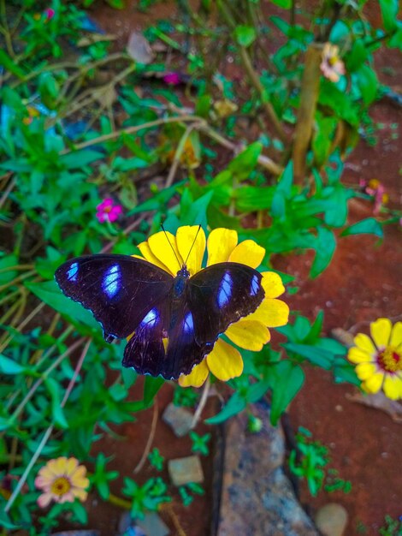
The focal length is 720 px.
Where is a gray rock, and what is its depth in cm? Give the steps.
Position in the image: (178, 419)
Opposite edges: (168, 406), (187, 432)
Apparent span = √((187 − 168)² + (432 − 406)²) = 32 px
Actual span ≈ 2.2 cm
Distance from the camera = focal length × actual span / apparent span = 720 × 2.2 / 32 = 49.5 cm
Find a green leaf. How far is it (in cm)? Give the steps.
Position in the image: (62, 303)
Opposite edges: (26, 282), (98, 327)
Apparent span = √((98 − 26)² + (327 − 282)²) = 85 px
Actual span ≈ 3.9 cm
Distance from the camera = focal length × actual span / apparent span = 720 × 3.9 / 85 = 33.0 cm
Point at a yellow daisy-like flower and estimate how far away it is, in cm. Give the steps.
Position in the image: (238, 330)
Opposite edges: (190, 227), (241, 372)
Apparent span = √((241 − 190)² + (372 − 227)²) = 154 px
Actual span ≈ 6.2 cm
Distance from the camera = focal length × actual span / apparent span = 720 × 6.2 / 154 = 29.0 cm
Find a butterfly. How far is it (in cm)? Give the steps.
Position in the image: (161, 306)
Opposite edges: (63, 293), (251, 312)
Apparent span = √((251 − 63)² + (312 − 293)²) = 189 px
Actual span ≈ 7.3 cm
Distance from the camera = focal length × actual span / apparent span = 720 × 7.3 / 189 = 27.8 cm
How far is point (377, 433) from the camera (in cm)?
46.9
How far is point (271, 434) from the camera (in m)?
0.457
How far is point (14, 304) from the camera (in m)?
0.486
